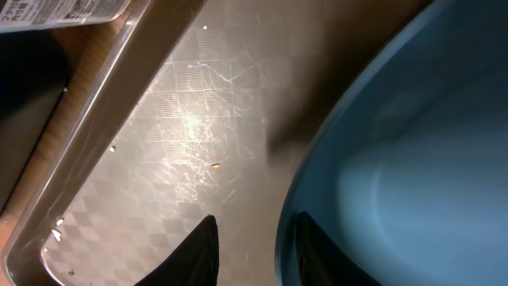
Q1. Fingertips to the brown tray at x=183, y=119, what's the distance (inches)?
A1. 2.5 inches.

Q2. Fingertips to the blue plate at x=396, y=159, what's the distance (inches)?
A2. 2.7 inches.

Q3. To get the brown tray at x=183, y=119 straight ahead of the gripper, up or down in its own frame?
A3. Up.

